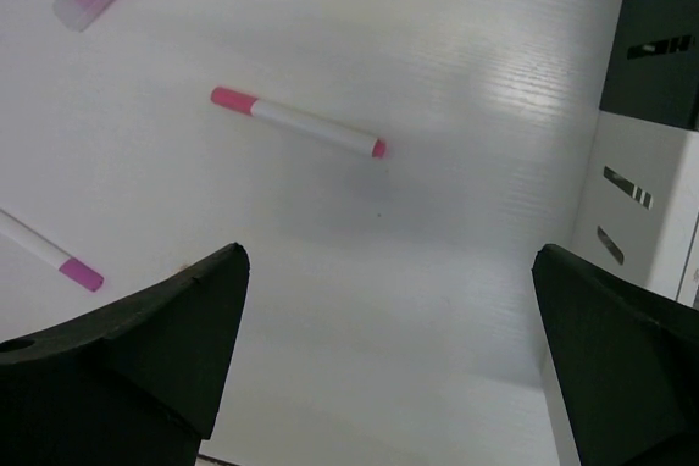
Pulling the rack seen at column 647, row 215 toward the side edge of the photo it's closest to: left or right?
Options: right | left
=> right
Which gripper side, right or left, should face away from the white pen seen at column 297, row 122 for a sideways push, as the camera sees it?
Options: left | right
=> right
